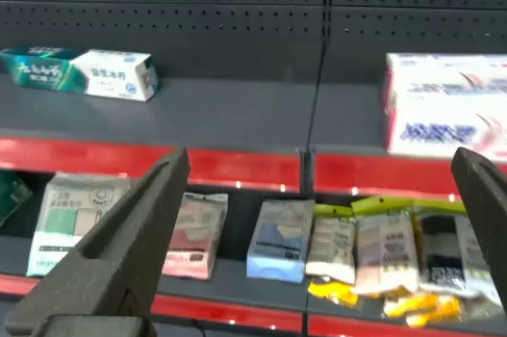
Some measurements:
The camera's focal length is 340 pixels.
- the toothpaste box at (96, 72) span across (m): 0.06
- the toothpaste box at (96, 72) tip-to-tip length (m): 0.22
